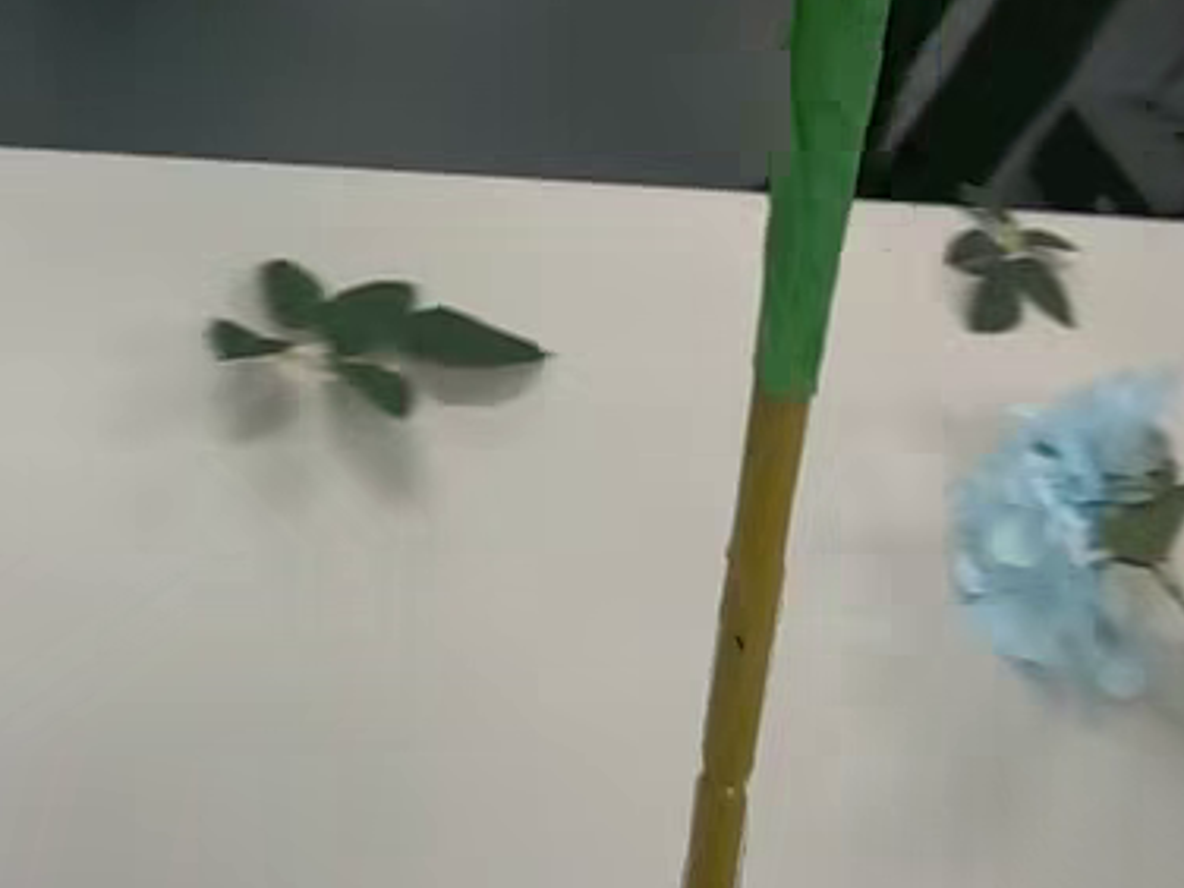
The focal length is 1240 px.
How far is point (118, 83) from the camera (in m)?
1.615
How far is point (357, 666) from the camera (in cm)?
41.4
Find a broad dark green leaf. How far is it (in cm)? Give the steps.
Location: (439, 335)
Opposite edges: (408, 327), (540, 360)
Apparent size = sqrt((540 - 408)**2 + (360 - 327)**2) = 136 px
Real size ~ 6.0 cm
Distance from the camera = focal length * real size / apparent size = 1240 * 6.0 / 136 = 54.7 cm
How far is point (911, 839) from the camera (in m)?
0.466
